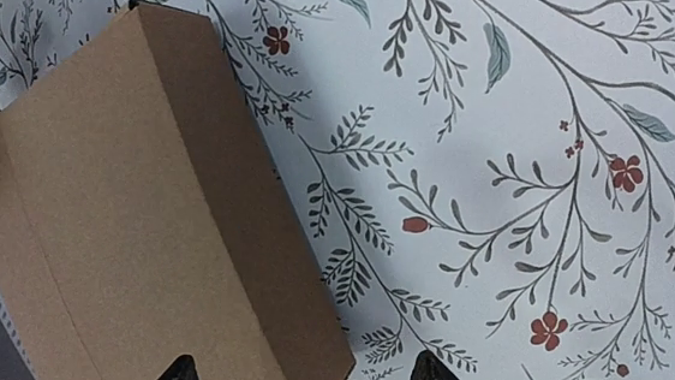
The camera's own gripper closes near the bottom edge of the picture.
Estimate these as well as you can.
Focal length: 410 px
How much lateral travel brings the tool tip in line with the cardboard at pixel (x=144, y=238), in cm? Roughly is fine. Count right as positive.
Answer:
-6
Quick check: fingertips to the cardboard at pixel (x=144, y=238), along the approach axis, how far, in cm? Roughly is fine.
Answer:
5
